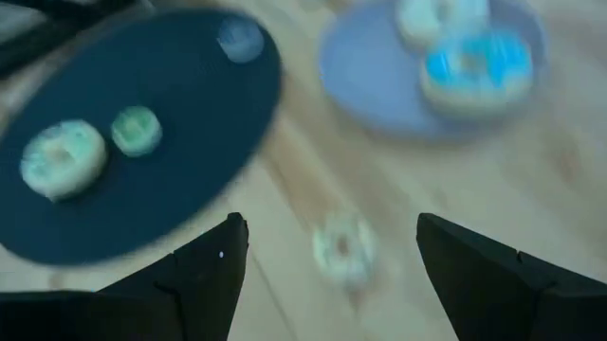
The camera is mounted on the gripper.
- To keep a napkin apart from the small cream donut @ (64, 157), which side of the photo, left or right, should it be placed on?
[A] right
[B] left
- [A]
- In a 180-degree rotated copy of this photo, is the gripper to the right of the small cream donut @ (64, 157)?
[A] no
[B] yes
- [A]
